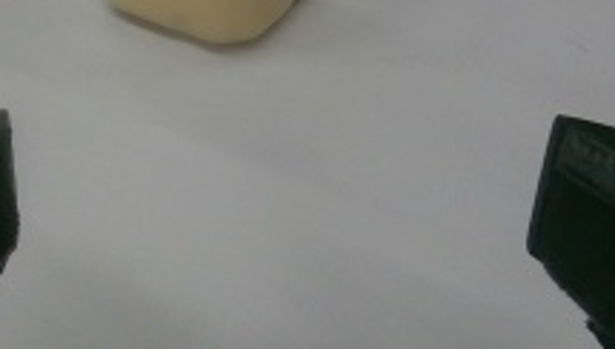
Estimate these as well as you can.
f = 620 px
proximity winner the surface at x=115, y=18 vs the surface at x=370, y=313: surface at x=370, y=313
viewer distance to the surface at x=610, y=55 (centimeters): 27.9
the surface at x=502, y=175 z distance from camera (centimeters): 22.5
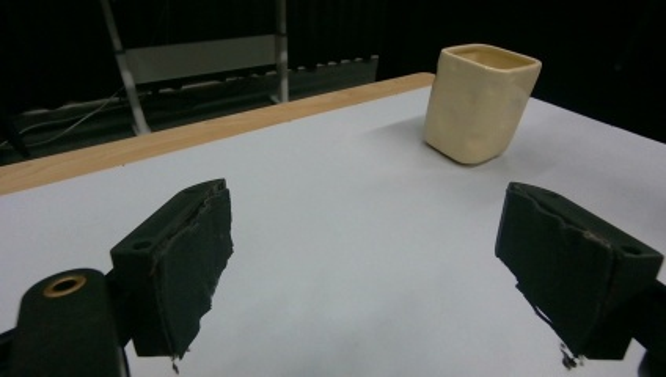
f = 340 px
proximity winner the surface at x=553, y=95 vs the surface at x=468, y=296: surface at x=468, y=296
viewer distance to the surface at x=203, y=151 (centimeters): 37.9
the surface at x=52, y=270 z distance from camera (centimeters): 23.8
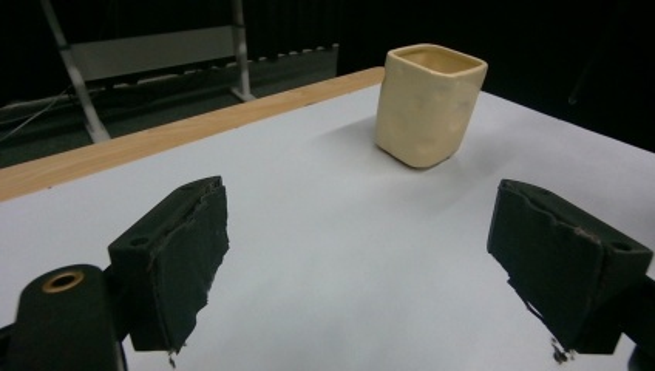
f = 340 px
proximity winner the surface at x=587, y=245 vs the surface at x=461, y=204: surface at x=587, y=245
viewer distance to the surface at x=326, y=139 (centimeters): 41.3
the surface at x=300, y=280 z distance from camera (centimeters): 25.1
